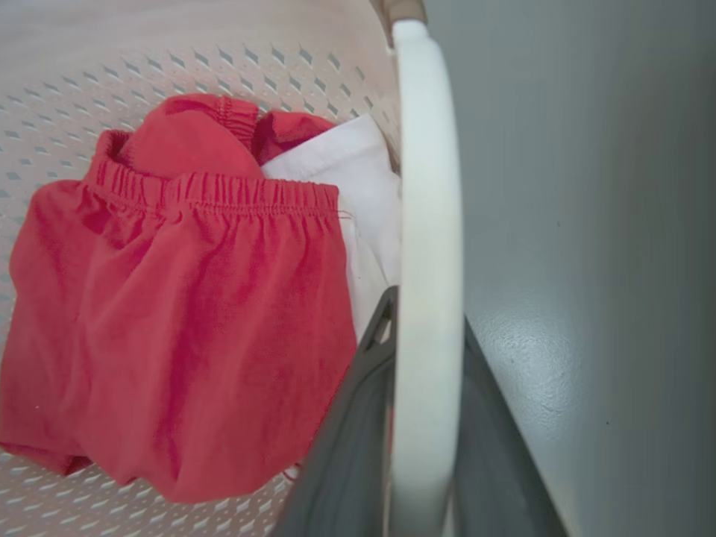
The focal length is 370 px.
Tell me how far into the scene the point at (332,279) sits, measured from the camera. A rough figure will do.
0.16 m
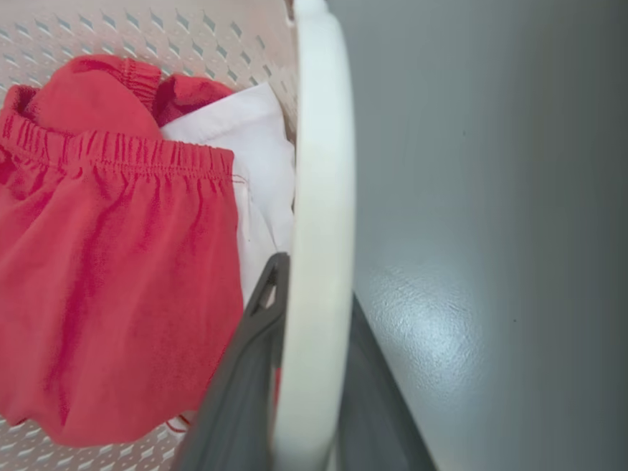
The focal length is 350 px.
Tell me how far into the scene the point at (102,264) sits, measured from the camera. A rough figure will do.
0.14 m
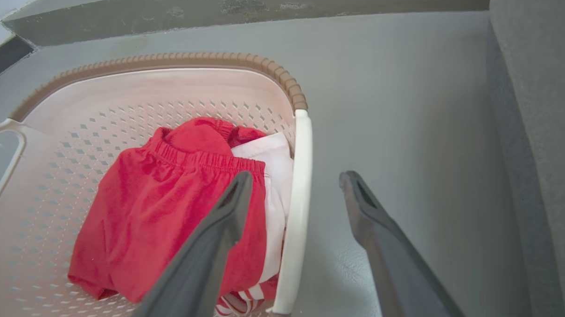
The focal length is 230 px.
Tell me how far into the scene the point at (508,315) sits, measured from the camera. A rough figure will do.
0.17 m
